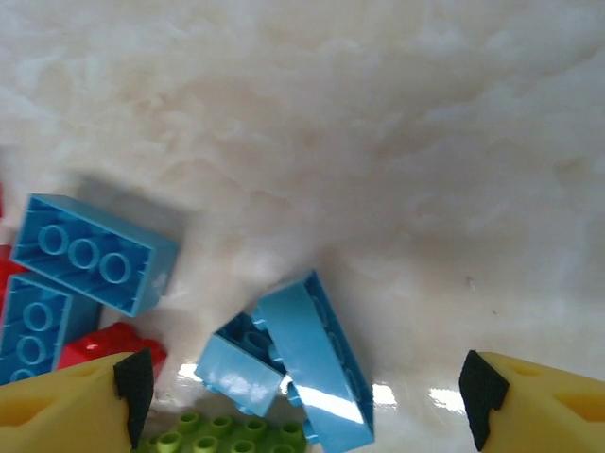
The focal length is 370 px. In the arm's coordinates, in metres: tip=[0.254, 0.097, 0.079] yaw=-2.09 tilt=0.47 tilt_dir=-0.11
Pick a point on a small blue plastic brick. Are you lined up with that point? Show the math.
Small blue plastic brick: at (93, 252)
Going straight down, the gripper lands at: (326, 327)
Error right in the picture: about -0.107 m
Error up in the picture: about 0.024 m
Picture right, in the arm's axes = (cos(yaw), sin(yaw)) = (cos(-2.09), sin(-2.09)) = (-0.496, -0.868)
Picture up, in the arm's axes = (-sin(yaw), cos(yaw)) = (0.868, -0.496)
Move = error right * picture right + error up * picture up = -0.107 * (-0.496, -0.868) + 0.024 * (0.868, -0.496) = (0.074, 0.081) m
New position = tip + move = (0.254, 0.097) + (0.074, 0.081) = (0.328, 0.178) m
Distance to move = sqrt(0.074^2 + 0.081^2) = 0.110 m
Lined up (within 0.02 m)? 0.110 >= 0.02, so no
